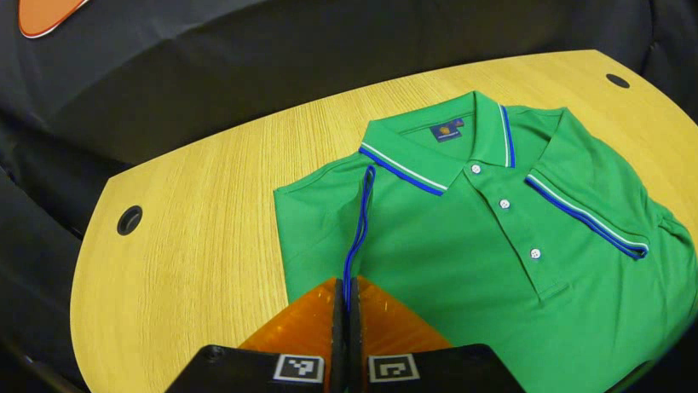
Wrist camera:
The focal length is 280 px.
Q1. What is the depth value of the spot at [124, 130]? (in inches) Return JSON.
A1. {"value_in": 12.1}

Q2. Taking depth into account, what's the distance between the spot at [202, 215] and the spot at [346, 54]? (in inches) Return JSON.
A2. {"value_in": 11.1}

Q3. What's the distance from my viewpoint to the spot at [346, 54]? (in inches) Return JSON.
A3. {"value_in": 12.1}

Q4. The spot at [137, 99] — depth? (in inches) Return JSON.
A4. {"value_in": 10.8}

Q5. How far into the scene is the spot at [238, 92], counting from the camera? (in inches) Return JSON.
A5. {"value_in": 12.7}

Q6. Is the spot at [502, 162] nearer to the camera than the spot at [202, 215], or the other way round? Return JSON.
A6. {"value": "spot at [502, 162]"}

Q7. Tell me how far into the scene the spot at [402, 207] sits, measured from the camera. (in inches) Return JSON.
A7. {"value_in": 8.4}

